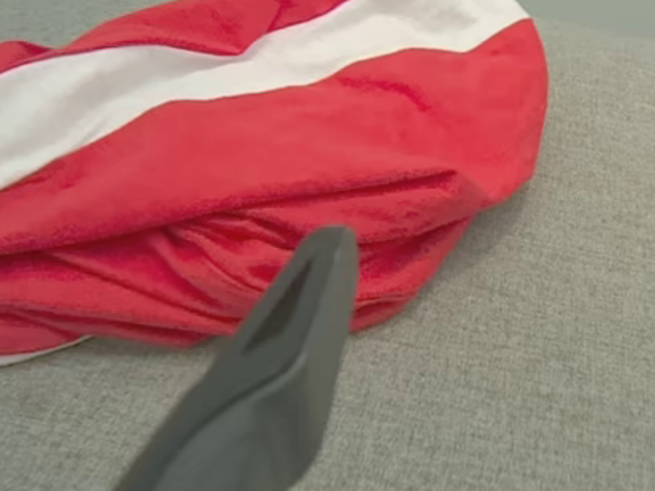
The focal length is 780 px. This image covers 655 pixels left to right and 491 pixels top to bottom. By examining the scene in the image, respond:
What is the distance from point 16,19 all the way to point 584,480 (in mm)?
337

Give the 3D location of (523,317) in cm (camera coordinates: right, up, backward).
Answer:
(6.1, -2.2, -23.4)

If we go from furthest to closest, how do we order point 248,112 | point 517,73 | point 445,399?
point 517,73 > point 248,112 > point 445,399

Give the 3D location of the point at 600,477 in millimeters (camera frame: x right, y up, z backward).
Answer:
(71, -60, -195)

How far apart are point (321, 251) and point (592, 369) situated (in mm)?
147

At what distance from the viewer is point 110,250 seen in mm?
219

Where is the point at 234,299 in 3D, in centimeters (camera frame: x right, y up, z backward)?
(-2.2, -1.3, -20.8)

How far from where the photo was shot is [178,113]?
0.237 meters

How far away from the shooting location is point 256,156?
22.4 centimetres

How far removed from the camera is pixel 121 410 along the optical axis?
0.704 feet

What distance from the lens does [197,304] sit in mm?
213

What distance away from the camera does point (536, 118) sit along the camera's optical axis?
10.89 inches

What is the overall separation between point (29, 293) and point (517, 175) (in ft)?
0.481

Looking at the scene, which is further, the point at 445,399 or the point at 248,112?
the point at 248,112

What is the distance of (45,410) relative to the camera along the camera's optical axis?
0.706 feet

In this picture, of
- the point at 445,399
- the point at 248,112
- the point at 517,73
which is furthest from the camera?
the point at 517,73

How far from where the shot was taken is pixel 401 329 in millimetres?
231

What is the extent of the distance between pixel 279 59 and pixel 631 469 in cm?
17.2

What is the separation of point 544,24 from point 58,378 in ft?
1.057

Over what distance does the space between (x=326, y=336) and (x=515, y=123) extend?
0.196 metres

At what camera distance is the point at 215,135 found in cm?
23.1

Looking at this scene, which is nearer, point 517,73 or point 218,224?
point 218,224
